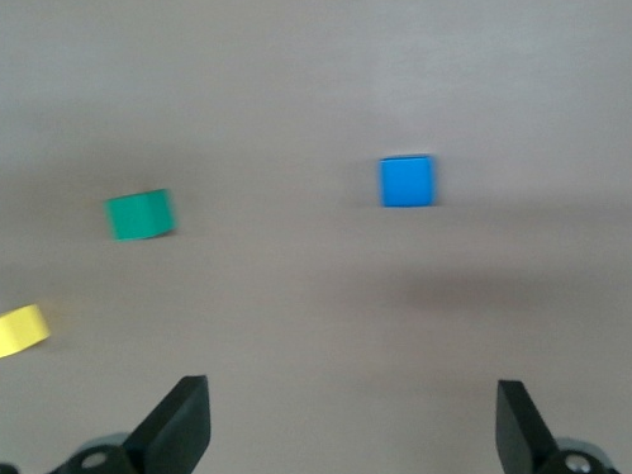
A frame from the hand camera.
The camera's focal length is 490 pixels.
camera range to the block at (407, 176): 492 millimeters.
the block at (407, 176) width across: 52 millimeters.
